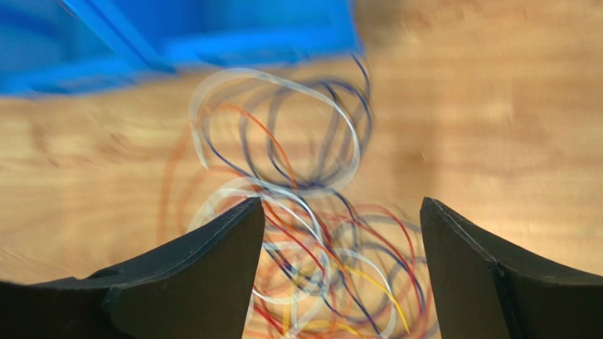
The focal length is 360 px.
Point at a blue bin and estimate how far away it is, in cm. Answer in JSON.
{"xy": [178, 18], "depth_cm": 26.7}
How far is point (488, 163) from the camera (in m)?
0.257
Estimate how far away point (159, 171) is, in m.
0.322
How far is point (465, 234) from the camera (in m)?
0.100
